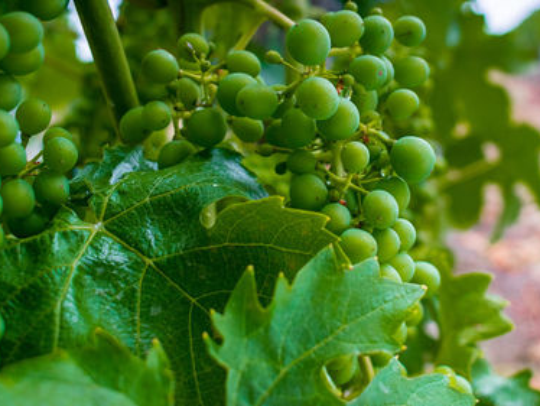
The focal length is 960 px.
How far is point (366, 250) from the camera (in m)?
0.238
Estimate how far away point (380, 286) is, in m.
0.230
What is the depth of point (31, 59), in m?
0.224
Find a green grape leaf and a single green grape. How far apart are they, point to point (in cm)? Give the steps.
Green grape leaf: at (150, 260), depth ≈ 23.9 cm
Single green grape: at (412, 159), depth ≈ 24.5 cm
Offset across the image ≈ 7.0 cm
Depth offset = 24.5 − 23.9 = 0.6 cm
Straight-line distance = √(offset across the image² + depth offset²) = √(7.0² + 0.6²) = 7.0 cm
